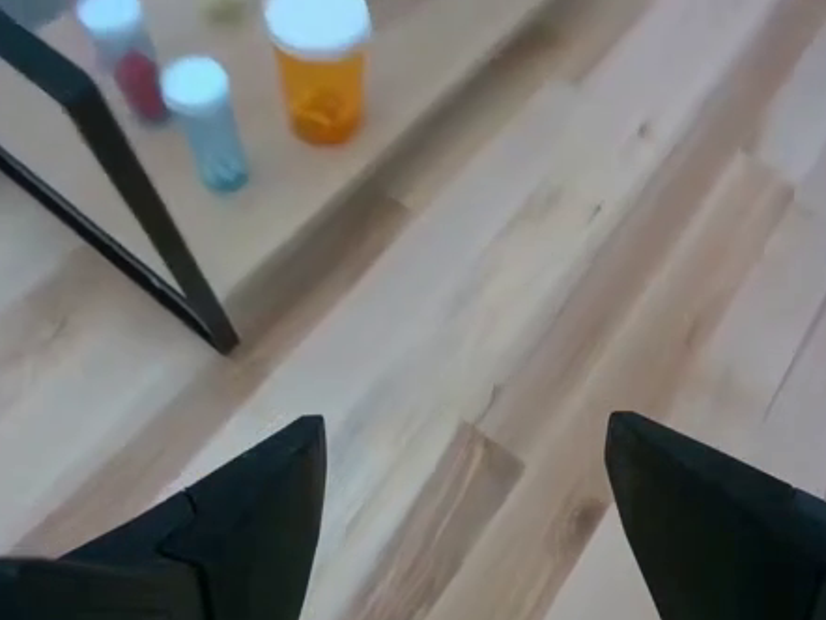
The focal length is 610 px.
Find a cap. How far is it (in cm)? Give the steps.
Location: (327, 32)
Edges: (268, 27), (370, 27)
Apparent size = 370 − 268 = 102 px
True size ≈ 4.4 cm
Distance = focal length × true size ÷ apparent size = 610 × 4.4 ÷ 102 = 26.3 cm
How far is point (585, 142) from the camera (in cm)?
39.0
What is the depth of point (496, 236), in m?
0.357
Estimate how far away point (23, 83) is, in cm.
31.8
